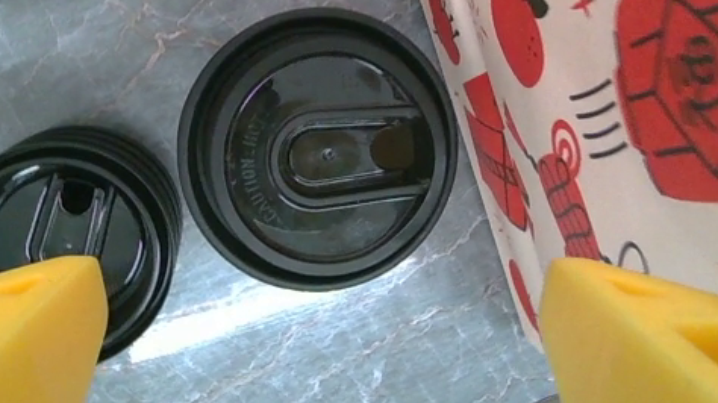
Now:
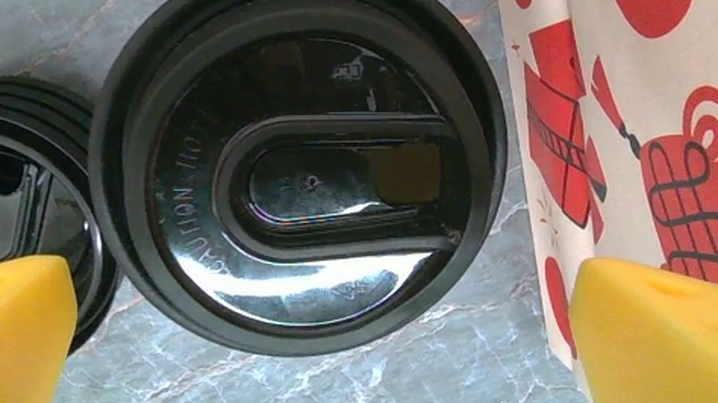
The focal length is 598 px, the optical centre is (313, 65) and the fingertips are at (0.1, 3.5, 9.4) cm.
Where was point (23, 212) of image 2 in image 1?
[91, 228]
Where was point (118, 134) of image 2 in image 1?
[195, 134]
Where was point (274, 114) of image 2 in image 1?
[306, 107]
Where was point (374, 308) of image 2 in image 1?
[377, 240]
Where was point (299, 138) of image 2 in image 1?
[321, 123]
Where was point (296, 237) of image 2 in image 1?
[323, 191]
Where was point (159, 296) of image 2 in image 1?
[229, 241]
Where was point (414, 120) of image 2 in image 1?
[394, 107]
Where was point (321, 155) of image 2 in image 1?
[336, 135]
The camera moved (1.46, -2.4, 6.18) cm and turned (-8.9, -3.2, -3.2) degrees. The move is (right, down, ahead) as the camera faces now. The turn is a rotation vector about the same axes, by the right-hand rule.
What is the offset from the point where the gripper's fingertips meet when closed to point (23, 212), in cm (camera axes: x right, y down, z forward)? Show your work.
In image 1: (91, 228)
Lens distortion: small
Without the rotation = (91, 228) rotated by (8.9, 3.2, 3.2) degrees = (128, 118)
Parallax in x = 128 - 23 = 105 px
Pixels from centre = 128 - 313 = -185 px
Depth = (focal length × move right - pixels from centre × move ahead) / parallax = (598 × 1.46 - (-185) × 6.18) / 105 = (873.08 - (-1143.3)) / 105 = 2016.38 / 105 = 19.2 cm
Right of the camera ≈ -9.4 cm
Down from the camera ≈ 4.8 cm
Offset = (right, down, depth) - fingertips = (-9.4, 4.8, 19.2) - (0.1, 3.5, 9.4) = (-9.5, 1.3, 9.8) cm
If I closed now, would that point be between the fingertips? no
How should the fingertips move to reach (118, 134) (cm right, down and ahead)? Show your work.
In image 1: (195, 134)
Lens distortion: small
Without the rotation = (195, 134) rotated by (8.9, 3.2, 3.2) degrees = (229, 35)
Parallax in x = 229 - 118 = 111 px
Pixels from centre = 229 - 313 = -84 px
Depth = (focal length × move right - pixels from centre × move ahead) / parallax = (598 × 1.46 - (-84) × 6.18) / 111 = (873.08 - (-519.12)) / 111 = 1392.2 / 111 = 12.5 cm
Right of the camera = (x - centre x) × depth / focal length = (118 - 313) × 12.5 / 598 = -4.1 cm
Down from the camera = (y - centre y) × depth / focal length = (134 - 65) × 12.5 / 598 = 1.4 cm
Offset = (right, down, depth) - fingertips = (-4.1, 1.4, 12.5) - (0.1, 3.5, 9.4) = (-4.2, -2.1, 3.1) cm
If I closed now, would that point be between the fingertips? no
